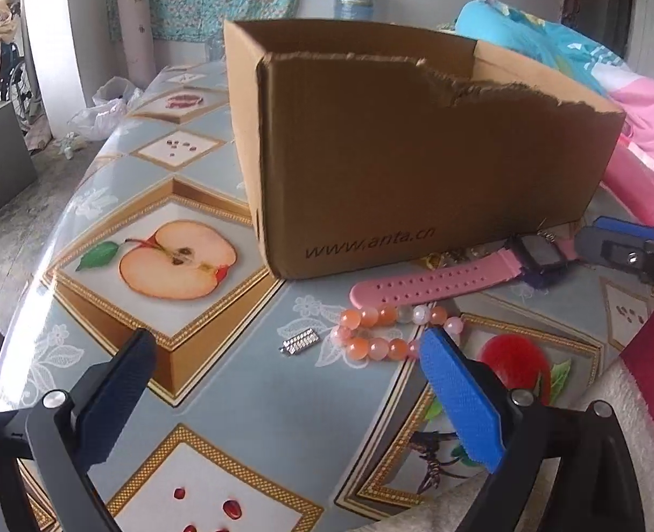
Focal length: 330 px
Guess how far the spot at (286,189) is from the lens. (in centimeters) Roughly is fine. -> 13 cm
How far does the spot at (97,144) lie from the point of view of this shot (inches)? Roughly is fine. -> 49 in
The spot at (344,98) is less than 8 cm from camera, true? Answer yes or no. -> no
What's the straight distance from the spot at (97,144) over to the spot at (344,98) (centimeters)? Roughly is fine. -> 166 cm
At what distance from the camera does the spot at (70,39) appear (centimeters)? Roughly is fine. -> 95 cm
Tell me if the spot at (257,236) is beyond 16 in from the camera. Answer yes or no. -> no
